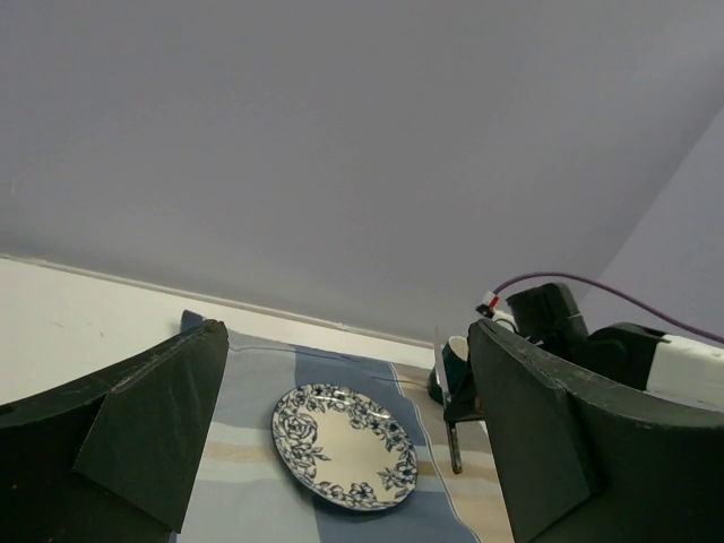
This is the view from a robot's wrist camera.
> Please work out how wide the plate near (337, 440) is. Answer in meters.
0.214 meters
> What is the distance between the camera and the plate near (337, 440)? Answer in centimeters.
61.8 centimeters
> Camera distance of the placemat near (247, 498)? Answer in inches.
19.2 inches
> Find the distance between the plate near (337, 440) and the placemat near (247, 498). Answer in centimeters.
16.1 centimeters
